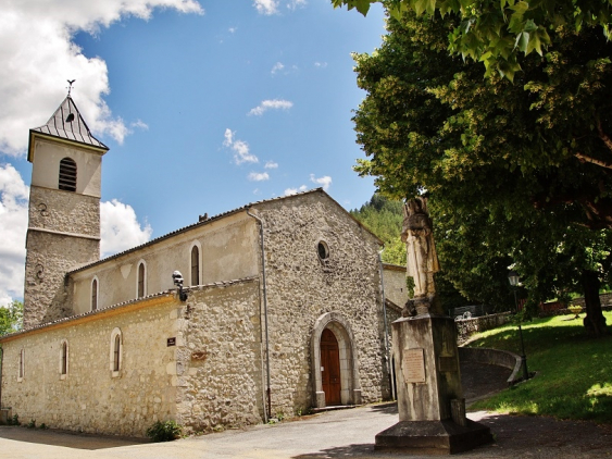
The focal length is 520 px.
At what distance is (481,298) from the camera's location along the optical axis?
989 inches

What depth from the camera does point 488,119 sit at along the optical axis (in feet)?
28.4

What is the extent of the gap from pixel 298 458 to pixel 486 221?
779 cm

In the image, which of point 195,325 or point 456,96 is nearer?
point 456,96

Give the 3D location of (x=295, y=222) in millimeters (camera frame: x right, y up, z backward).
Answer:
(-395, 248, -18738)

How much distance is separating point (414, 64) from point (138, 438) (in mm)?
12097

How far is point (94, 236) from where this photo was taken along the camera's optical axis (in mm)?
29032

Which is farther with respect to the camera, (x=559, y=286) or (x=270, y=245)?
(x=559, y=286)

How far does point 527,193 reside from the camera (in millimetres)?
9956

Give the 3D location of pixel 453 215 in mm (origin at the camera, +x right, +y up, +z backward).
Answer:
(3570, 324, -12802)

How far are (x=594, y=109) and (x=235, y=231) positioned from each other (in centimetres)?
1239

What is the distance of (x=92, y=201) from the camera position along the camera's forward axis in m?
29.7

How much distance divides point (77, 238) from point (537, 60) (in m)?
26.2

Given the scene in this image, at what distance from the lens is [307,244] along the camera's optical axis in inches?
749

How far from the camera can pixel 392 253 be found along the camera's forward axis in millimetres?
74578

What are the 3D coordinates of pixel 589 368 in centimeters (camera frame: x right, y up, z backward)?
(806, -394, -1507)

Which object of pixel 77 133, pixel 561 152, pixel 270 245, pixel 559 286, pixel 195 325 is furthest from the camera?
pixel 77 133

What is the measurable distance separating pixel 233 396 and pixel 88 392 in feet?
19.7

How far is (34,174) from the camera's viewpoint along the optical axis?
92.2 ft

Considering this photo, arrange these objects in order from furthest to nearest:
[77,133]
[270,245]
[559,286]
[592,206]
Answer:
[77,133]
[559,286]
[270,245]
[592,206]

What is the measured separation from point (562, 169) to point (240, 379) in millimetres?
10327

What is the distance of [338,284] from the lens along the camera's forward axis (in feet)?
65.1

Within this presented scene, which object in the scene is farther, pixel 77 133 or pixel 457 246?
pixel 77 133
